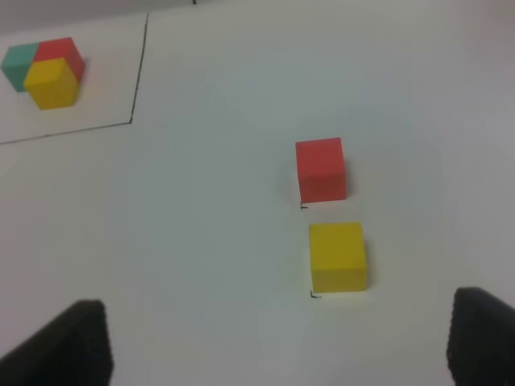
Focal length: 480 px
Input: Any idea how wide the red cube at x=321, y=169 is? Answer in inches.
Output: Probably around 1.5 inches.
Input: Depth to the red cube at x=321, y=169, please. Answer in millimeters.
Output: Maybe 407 millimeters.
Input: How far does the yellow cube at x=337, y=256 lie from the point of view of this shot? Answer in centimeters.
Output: About 35.6 centimeters from the camera.
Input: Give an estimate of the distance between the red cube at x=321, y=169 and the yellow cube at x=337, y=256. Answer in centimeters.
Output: approx 8.4 centimeters
